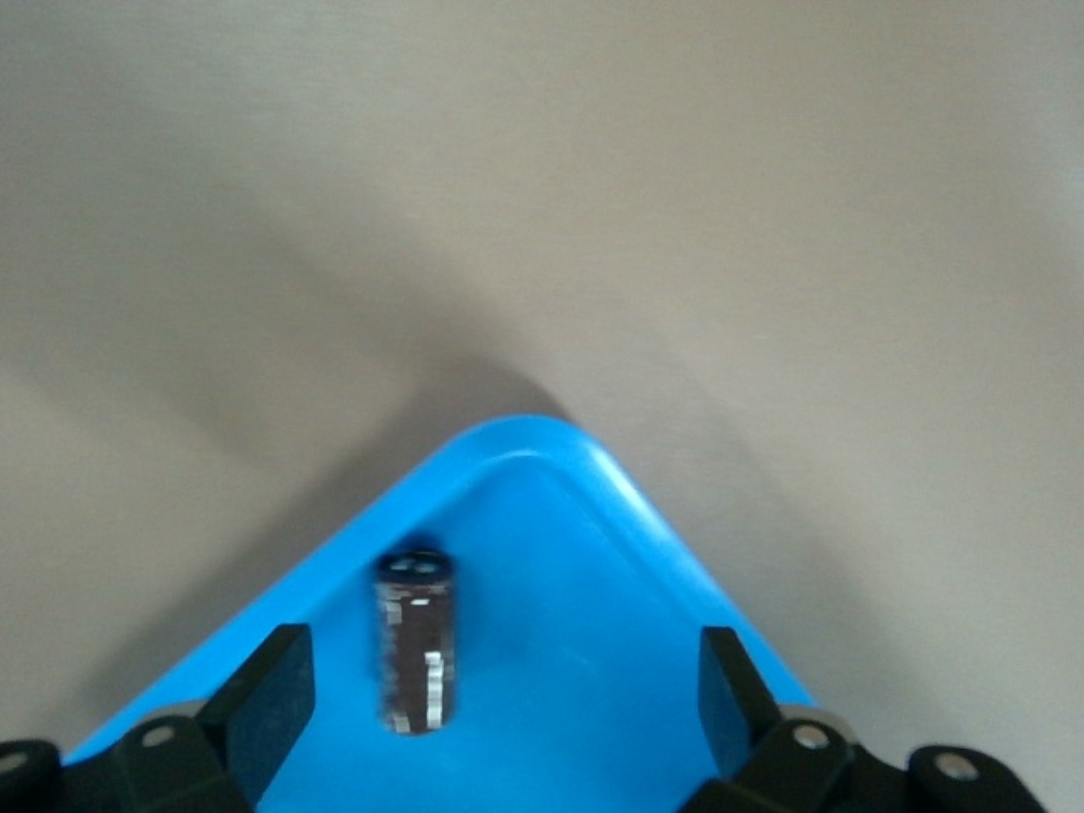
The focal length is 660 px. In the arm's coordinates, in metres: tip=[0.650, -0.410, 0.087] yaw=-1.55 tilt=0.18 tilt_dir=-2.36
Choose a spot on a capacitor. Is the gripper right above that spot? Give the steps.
Capacitor: pixel (415, 639)
Where the gripper would land: (490, 528)
Offset right in the image ≈ -0.028 m
Offset up in the image ≈ -0.028 m
Image right, in the arm's axes = (cos(yaw), sin(yaw)) = (cos(-1.55), sin(-1.55)) = (0.021, -1.000)
Image up, in the arm's axes = (-sin(yaw), cos(yaw)) = (1.000, 0.021)
Move = offset right × image right + offset up × image up = -0.028 × (0.021, -1.000) + (-0.028) × (1.000, 0.021) = (-0.029, 0.027) m
New position = tip + move = (0.650, -0.410) + (-0.029, 0.027) = (0.621, -0.383) m
Length of the move = √((-0.029)² + 0.027²) = 0.040 m
Lined up (within 0.02 m)? 0.040 ≥ 0.02, so no
